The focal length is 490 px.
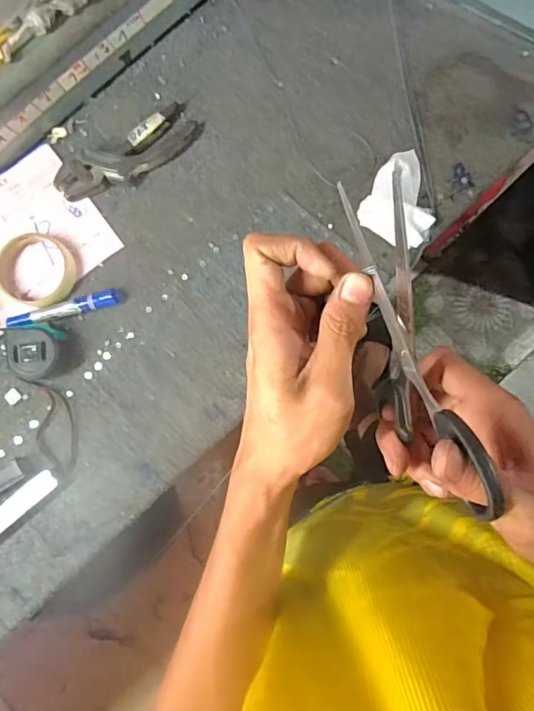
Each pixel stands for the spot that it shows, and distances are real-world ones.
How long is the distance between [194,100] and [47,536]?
54.6 cm

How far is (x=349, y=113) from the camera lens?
0.589 metres

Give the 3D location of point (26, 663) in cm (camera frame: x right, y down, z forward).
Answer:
(-68.0, 87.1, 145.2)

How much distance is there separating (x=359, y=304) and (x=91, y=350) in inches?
16.94

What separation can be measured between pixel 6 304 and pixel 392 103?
1.709 ft

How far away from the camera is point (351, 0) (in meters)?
0.592

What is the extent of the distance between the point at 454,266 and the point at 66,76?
3.946 ft

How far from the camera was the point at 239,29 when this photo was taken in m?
0.606

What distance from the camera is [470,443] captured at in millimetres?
220

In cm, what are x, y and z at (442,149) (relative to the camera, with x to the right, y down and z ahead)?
(21.1, -24.7, 58.1)

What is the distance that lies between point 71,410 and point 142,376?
91mm

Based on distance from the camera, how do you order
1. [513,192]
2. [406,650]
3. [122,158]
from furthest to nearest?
[513,192] > [122,158] > [406,650]

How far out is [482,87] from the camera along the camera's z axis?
0.583 meters

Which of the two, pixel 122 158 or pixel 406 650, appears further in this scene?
pixel 122 158

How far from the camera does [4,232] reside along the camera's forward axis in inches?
24.02

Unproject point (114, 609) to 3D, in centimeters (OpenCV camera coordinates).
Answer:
(-47.2, 79.0, 158.2)

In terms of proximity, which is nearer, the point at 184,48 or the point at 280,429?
the point at 280,429

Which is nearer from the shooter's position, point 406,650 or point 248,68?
point 406,650

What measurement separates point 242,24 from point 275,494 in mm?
591

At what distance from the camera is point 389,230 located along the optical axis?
1.897ft

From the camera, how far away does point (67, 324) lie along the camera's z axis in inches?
23.46

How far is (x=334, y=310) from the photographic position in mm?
250

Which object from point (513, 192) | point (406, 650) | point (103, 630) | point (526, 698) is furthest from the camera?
point (103, 630)
